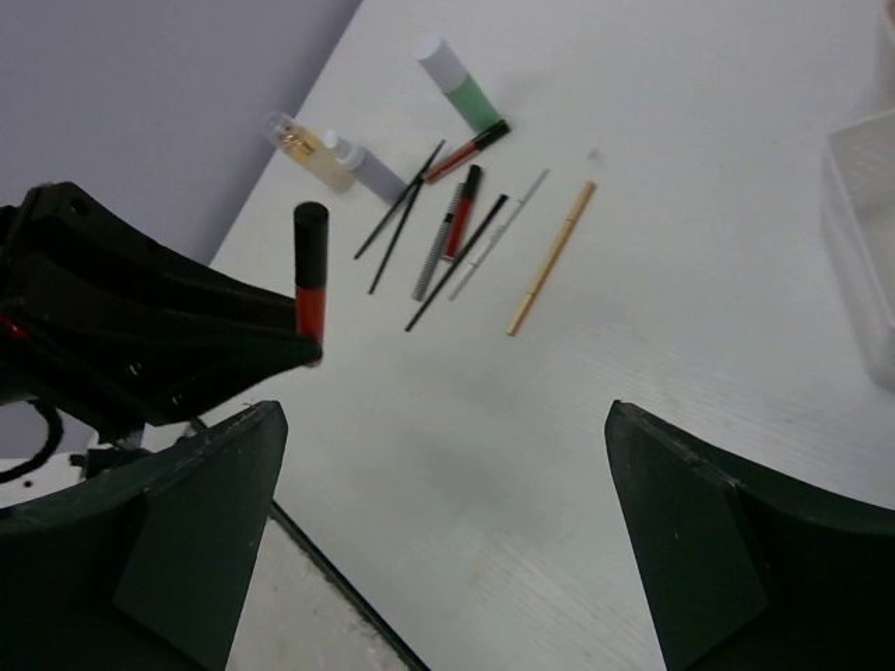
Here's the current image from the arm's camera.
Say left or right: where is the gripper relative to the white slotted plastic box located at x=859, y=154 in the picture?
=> left
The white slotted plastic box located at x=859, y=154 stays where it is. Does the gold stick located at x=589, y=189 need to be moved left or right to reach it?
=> right
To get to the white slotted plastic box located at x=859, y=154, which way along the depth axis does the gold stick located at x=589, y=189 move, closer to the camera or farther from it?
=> closer
